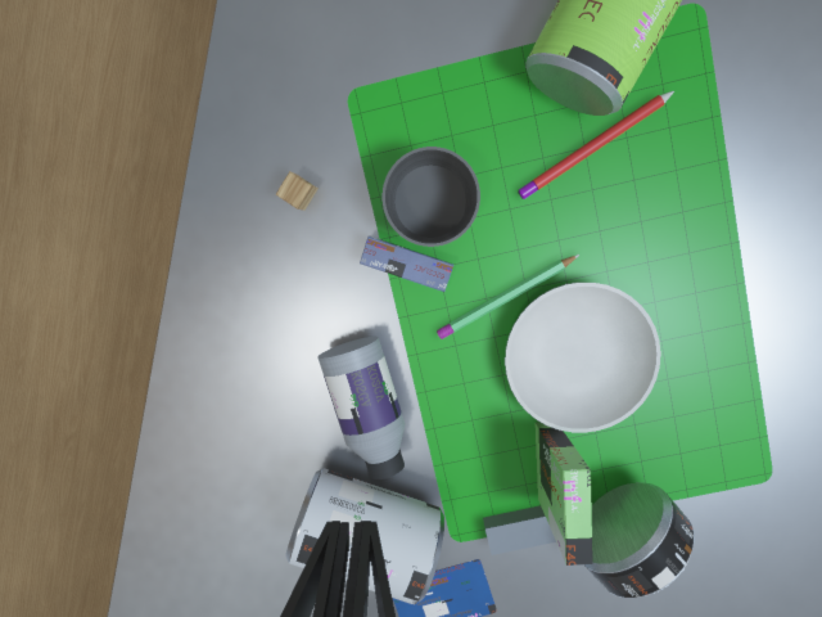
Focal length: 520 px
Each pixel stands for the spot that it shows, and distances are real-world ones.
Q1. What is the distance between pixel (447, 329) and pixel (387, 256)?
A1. ~78 mm

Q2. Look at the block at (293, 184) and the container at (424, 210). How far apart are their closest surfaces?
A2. ~57 mm

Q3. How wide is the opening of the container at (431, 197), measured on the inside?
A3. ~65 mm

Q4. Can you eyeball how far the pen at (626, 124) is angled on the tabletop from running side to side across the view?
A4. ~34°

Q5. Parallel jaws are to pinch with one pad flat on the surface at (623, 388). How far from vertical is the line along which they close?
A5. ~39°

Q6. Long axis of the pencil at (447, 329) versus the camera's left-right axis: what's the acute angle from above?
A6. ~31°

